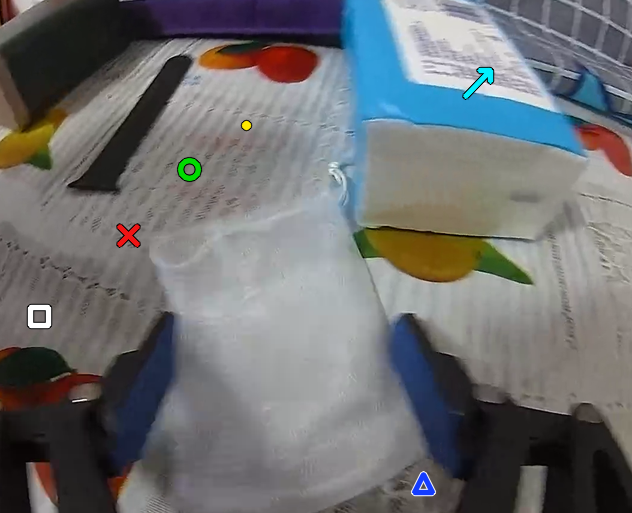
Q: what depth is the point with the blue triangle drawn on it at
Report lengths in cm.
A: 9.7 centimeters
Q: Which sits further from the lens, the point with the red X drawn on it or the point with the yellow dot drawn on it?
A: The point with the yellow dot drawn on it
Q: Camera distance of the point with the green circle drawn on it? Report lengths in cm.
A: 16.4 centimeters
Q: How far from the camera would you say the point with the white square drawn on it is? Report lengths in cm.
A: 11.7 centimeters
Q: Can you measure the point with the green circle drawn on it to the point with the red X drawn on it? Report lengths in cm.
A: 4.5 centimeters
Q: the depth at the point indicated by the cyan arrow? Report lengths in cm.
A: 12.2 centimeters
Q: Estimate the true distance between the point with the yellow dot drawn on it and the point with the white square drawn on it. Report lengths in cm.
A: 13.8 centimeters
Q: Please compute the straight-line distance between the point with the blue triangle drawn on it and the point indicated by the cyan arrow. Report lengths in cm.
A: 15.1 centimeters
